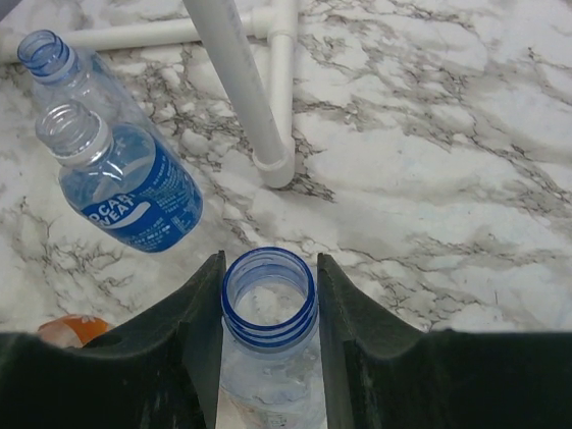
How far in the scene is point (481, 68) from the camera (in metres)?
0.410

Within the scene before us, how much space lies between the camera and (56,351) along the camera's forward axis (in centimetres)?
4.1

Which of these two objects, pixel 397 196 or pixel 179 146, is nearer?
pixel 397 196

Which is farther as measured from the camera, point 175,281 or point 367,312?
point 175,281

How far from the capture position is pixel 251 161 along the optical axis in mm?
413

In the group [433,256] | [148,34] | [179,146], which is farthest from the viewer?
[148,34]

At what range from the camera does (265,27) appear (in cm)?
44.4

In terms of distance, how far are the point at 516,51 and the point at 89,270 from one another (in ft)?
1.616

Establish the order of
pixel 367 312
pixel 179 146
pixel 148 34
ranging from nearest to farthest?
pixel 367 312, pixel 179 146, pixel 148 34

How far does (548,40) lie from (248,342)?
0.458 m

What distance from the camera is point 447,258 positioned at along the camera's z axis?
0.344 meters

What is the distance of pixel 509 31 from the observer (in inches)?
16.60

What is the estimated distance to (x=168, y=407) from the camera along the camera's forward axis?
70 mm

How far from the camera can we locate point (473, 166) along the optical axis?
0.371 m

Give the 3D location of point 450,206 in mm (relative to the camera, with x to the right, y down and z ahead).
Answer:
(150, -7, 361)

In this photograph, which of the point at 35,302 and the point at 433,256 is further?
the point at 35,302

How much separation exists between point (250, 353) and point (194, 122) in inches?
13.79

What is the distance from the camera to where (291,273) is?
0.152 metres

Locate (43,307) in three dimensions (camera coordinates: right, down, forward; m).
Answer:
(-0.237, 0.091, 0.390)

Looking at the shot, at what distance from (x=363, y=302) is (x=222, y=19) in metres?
0.176

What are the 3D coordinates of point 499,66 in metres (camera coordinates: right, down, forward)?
(0.221, -0.153, 0.407)

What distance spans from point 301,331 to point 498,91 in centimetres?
37.3

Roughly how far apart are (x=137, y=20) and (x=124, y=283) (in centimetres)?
34.9
